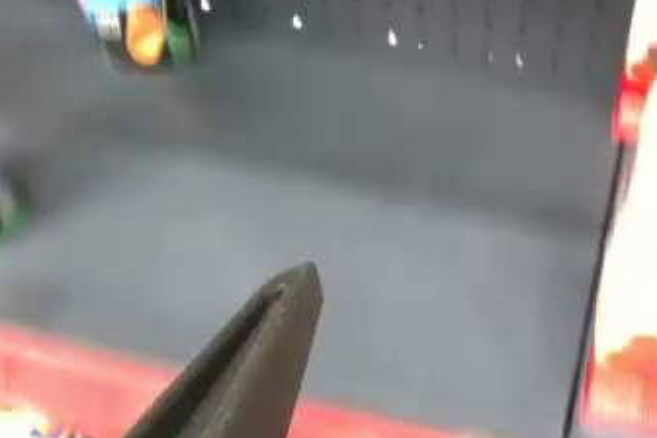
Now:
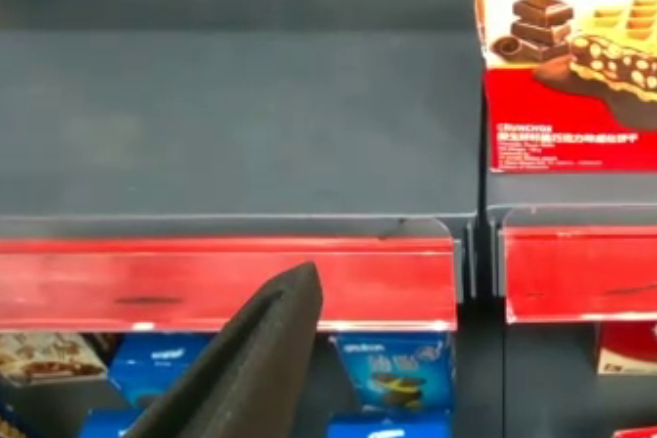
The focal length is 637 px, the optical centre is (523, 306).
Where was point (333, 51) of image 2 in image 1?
[463, 235]
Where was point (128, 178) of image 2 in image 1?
hidden
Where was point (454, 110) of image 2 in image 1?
[558, 330]
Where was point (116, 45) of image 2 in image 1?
[282, 188]
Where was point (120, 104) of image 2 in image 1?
[276, 254]
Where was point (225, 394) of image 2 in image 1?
on the gripper
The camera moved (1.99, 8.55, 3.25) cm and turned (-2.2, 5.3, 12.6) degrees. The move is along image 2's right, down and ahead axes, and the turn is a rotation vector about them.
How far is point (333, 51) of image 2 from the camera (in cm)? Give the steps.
Same point in image 1: (463, 235)
Lens distortion: small
Corrected for the turn = (463, 235) rotated by (2.2, -5.3, -12.6) degrees = (386, 231)
Parallax in y = 231 − 51 = 180 px
Pixels from centre = 231 − 306 = -75 px
Depth = (focal length × move down − pixels from centre × move ahead) ÷ parallax = (637 × 8.55 − (-75) × 3.25) ÷ 180 = (5446.35 − (-243.75)) ÷ 180 = 5690.1 ÷ 180 = 31.6 cm
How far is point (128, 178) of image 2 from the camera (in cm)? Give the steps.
Same point in image 1: hidden, so can't triangulate
Depth by eye ≈ 26.1 cm
